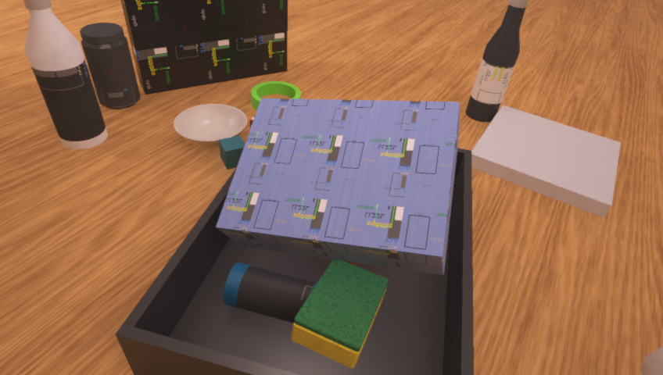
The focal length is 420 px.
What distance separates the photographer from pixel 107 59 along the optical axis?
27.87 inches

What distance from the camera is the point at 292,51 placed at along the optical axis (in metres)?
1.037

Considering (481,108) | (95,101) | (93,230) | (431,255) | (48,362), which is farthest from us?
(481,108)

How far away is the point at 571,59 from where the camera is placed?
1.135 m

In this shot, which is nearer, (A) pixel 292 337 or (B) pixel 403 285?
(A) pixel 292 337

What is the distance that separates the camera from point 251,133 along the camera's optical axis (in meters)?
0.471

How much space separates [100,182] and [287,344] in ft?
1.245

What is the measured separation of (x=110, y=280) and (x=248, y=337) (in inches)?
7.09

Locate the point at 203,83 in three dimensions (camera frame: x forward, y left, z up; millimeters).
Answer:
(866, 261, 212)

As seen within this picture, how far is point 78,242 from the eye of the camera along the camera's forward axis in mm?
527

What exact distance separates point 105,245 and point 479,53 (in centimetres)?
99.4

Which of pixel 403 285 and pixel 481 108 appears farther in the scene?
pixel 481 108

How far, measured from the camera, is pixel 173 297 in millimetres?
428

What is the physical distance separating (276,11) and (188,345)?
0.696m

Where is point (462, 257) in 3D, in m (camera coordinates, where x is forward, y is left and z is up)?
(0.459, -0.142, -0.076)

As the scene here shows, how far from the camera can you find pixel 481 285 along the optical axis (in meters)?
0.524

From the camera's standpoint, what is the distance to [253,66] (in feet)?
2.951
